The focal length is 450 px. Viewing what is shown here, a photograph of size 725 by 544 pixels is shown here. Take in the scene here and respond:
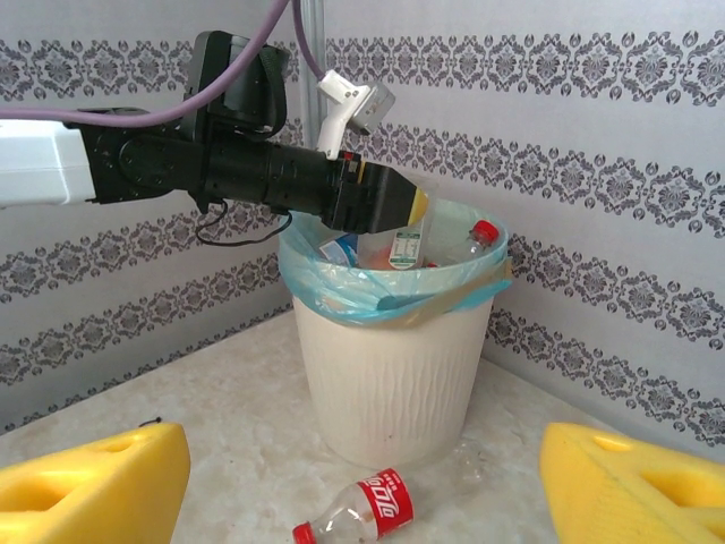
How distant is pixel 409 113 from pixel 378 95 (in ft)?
1.273

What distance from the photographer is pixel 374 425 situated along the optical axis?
0.534 metres

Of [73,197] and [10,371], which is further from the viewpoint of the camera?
[10,371]

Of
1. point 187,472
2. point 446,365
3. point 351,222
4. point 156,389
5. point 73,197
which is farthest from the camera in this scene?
point 156,389

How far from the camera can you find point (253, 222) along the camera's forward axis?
0.897 metres

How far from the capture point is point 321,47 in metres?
0.833

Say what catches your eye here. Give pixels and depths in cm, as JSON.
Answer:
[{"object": "bin", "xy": [390, 350], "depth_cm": 46.8}]

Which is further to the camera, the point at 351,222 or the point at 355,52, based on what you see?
the point at 355,52

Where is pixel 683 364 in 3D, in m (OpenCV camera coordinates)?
(0.409, 0.112, 0.562)

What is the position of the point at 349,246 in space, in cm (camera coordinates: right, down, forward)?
(-1.7, -3.8, 56.5)

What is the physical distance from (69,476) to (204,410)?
2.178 feet

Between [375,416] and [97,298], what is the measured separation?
51.2cm

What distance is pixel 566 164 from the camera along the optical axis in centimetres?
59.0

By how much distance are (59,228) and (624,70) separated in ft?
2.577

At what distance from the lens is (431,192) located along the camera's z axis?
0.766 meters

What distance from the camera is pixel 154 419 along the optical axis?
66.1cm

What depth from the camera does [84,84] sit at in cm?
61.9

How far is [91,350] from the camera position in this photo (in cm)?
75.0
